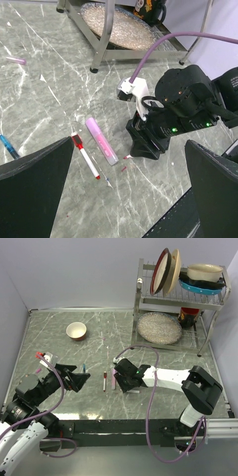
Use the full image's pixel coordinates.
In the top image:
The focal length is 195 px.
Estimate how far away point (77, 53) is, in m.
0.560
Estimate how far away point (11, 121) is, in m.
0.383
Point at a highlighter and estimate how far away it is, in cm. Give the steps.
Pixel: (101, 141)
Edges: (88, 118), (115, 163)
Span in the image = √((115 − 88)² + (163 − 118)²) = 52 px
Actual span ≈ 11.9 cm
Distance from the camera = focal length × actual span ÷ span in the image = 195 × 11.9 ÷ 52 = 44.6 cm
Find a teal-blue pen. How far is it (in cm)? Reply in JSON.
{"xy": [8, 146], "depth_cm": 35.1}
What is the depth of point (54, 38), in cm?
55.4
